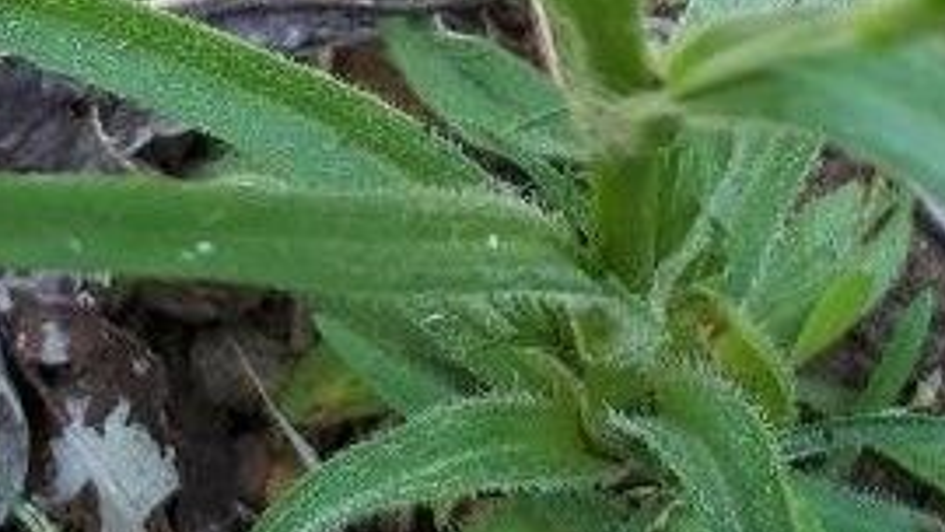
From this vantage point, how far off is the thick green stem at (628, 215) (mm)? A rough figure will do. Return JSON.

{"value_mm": 269}

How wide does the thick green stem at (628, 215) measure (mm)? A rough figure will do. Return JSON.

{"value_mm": 5}

